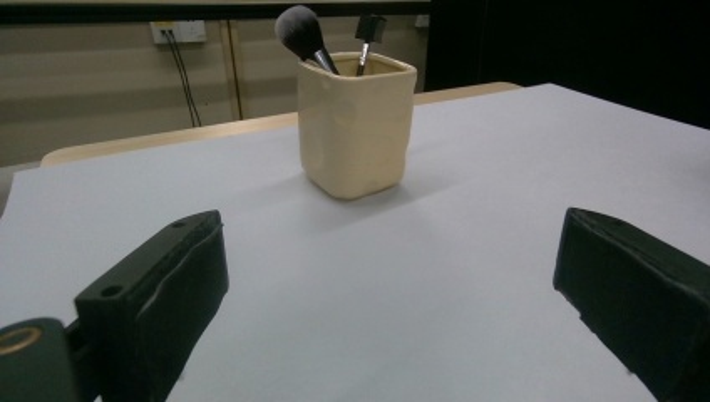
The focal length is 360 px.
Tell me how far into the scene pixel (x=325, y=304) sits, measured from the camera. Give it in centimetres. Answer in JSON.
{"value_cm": 22.7}
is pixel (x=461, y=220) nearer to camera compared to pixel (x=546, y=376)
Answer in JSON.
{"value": false}
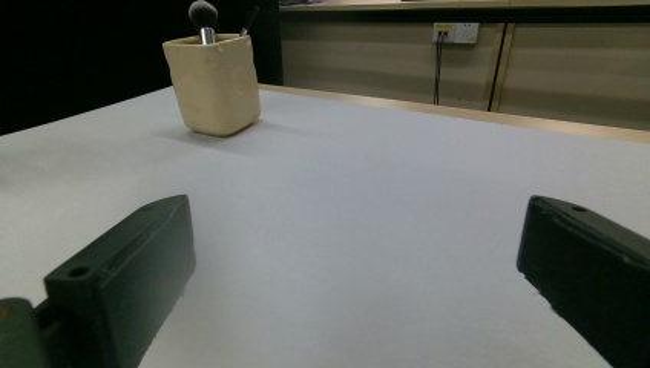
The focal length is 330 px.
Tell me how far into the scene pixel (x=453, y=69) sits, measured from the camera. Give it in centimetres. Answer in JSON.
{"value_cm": 139.9}
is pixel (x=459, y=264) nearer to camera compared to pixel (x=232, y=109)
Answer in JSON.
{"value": true}
